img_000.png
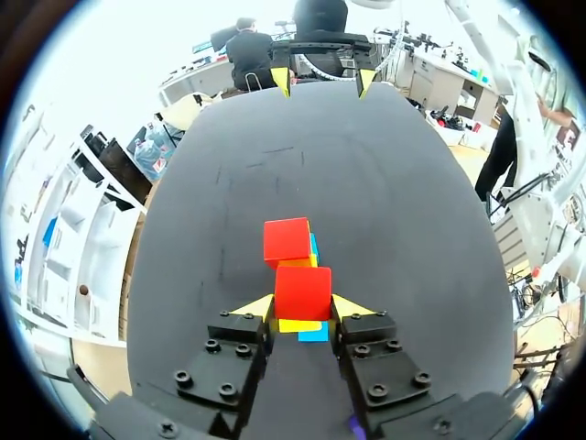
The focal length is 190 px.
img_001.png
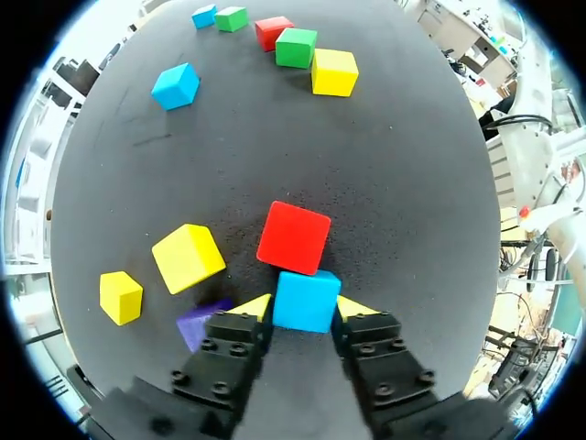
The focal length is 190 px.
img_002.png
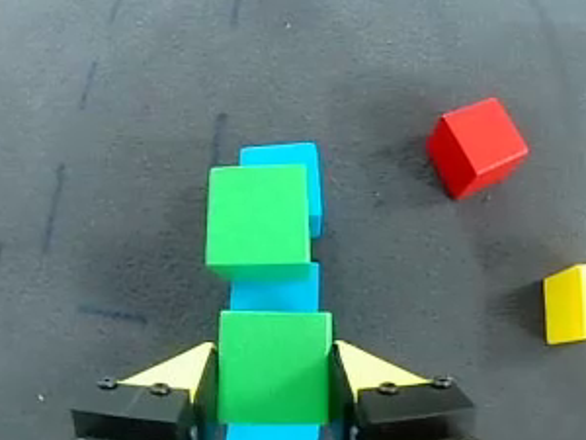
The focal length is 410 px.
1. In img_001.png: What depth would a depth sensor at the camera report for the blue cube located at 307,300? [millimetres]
Approximately 90 millimetres.
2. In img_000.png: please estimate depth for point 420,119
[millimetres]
I'd estimate 382 millimetres.
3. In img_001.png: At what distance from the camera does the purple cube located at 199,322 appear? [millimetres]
Roughly 85 millimetres from the viewpoint.
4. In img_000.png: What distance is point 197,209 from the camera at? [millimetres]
About 306 millimetres.
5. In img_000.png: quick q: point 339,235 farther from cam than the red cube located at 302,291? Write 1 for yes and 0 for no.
1
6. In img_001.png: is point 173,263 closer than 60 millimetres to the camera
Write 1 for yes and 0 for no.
0
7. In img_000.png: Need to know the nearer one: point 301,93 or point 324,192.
That's point 324,192.
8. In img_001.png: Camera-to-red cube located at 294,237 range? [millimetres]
It's roughly 91 millimetres from the lens.
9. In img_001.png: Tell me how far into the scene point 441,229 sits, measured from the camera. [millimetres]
About 128 millimetres.
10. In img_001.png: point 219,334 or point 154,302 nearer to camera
That would be point 219,334.
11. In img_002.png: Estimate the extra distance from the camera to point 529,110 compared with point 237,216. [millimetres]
Approximately 76 millimetres.
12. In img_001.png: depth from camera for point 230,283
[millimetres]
The depth is 117 millimetres.
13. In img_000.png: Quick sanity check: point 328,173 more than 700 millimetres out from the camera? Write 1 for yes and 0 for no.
0
